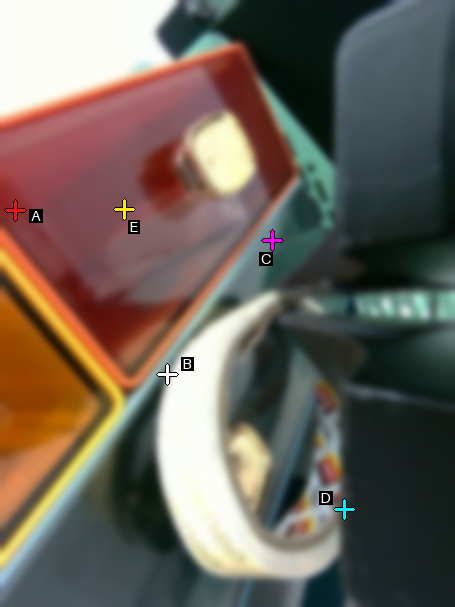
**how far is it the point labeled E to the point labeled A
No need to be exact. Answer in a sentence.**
I'd say 32 millimeters.

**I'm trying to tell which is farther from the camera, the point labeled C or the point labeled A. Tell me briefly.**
The point labeled C, I'd say.

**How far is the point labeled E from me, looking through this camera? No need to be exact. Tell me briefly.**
111 millimeters, roughly.

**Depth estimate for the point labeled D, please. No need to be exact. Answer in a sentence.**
That's 34 millimeters.

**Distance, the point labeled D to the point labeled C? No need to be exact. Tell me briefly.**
Around 151 millimeters.

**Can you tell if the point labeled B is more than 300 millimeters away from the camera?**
no

